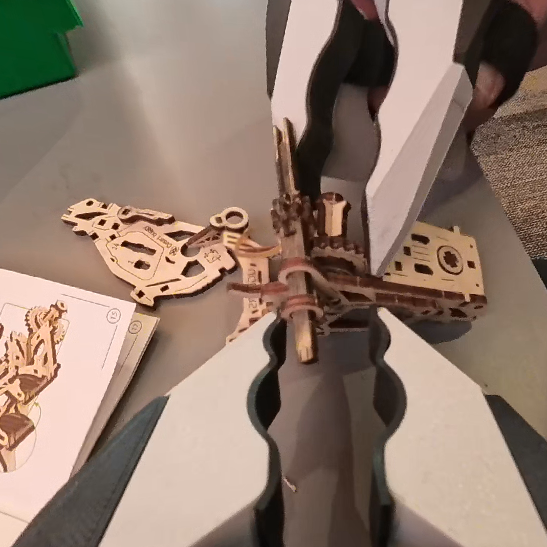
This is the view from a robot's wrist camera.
What is the distance between the camera and the surface at [473, 13]? [mm]
=> 125
What is the distance between the camera and the surface at [269, 385]? [mm]
=> 100
What is the distance between the camera and the surface at [189, 47]? [mm]
=> 315
What is the distance between the camera and the surface at [430, 431]? [mm]
=> 75
What is the distance between the camera and the surface at [44, 512]? [mm]
=> 67
What is the distance between the camera and the surface at [57, 496]? [mm]
=> 70
